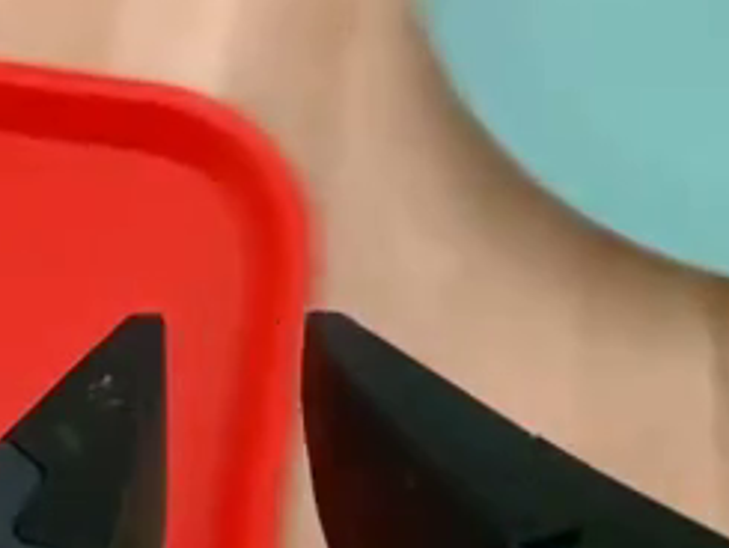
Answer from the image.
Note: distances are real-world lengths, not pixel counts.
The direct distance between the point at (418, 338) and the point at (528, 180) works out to 7.8 centimeters.
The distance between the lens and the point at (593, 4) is 42.1 centimeters.
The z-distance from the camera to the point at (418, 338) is 36.2 centimeters.
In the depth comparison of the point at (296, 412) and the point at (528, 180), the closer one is the point at (296, 412).
